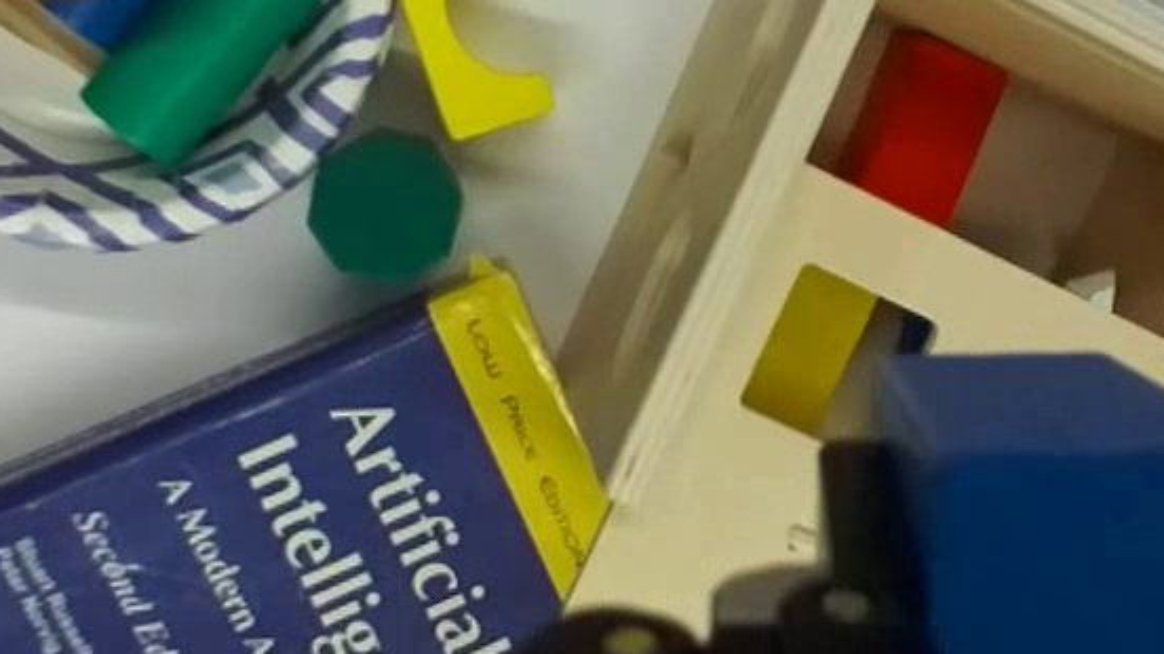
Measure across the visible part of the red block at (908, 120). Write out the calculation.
Real size ≈ 3.2 cm
Edge pixels: (867, 103), (978, 149)
Size in the image = √((978 − 867)² + (149 − 103)²) = 120 px
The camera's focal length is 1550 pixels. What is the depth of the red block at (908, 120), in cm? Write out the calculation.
Depth = focal length × real size ÷ size in the image = 1550 × 3.2 ÷ 120 = 41.3 cm
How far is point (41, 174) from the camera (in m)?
0.391
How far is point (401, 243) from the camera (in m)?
0.394
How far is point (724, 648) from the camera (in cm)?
13.0
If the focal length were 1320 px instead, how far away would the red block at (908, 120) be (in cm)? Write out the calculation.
Depth = focal length × real size ÷ size in the image = 1320 × 3.2 ÷ 120 = 35.2 cm
